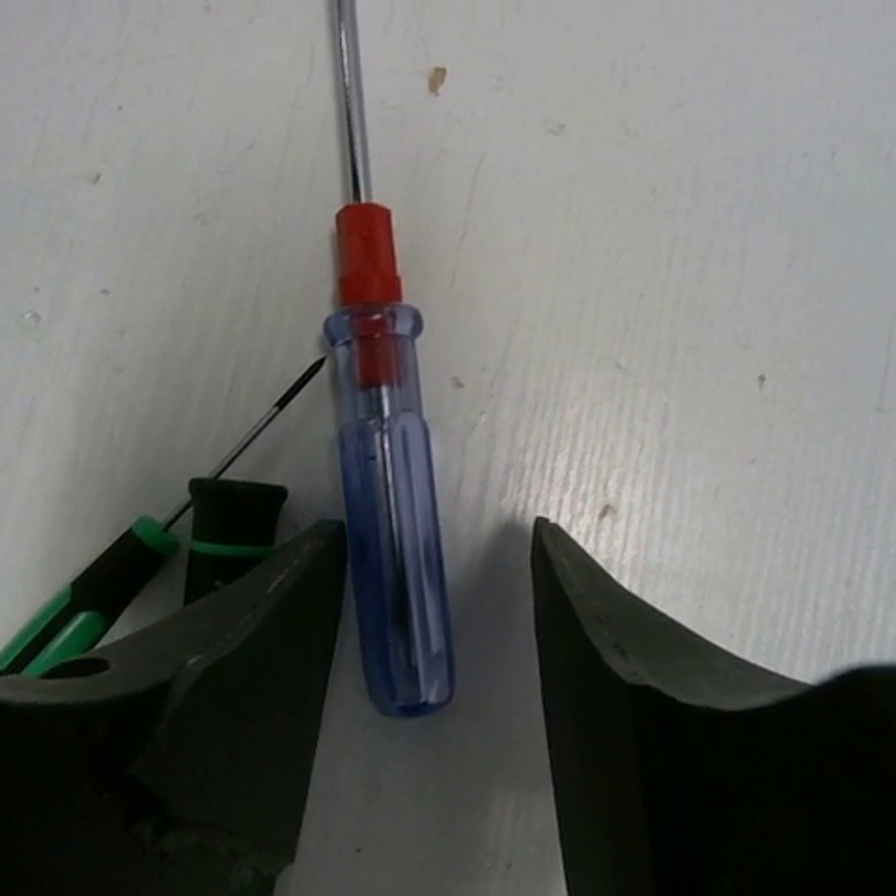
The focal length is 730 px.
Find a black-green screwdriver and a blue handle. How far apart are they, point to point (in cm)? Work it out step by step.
Black-green screwdriver: at (83, 611), depth ≈ 14.3 cm
Blue handle: at (394, 532), depth ≈ 14.1 cm
Difference across the image ≈ 6.4 cm
Depth difference = 14.3 − 14.1 = 0.2 cm
Straight-line distance = √(difference across the image² + depth difference²) = √(6.4² + 0.2²) = 6.4 cm
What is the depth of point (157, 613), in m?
0.153
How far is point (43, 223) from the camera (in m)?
0.158
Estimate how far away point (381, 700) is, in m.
0.140
